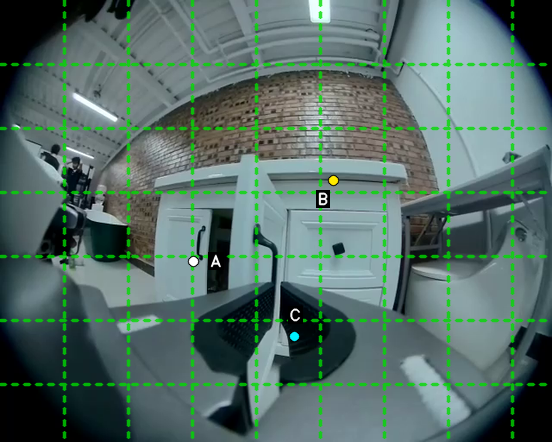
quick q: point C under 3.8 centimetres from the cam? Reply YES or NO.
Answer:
NO.
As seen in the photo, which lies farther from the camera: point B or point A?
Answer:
Point A.
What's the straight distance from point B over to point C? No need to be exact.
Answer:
37 centimetres.
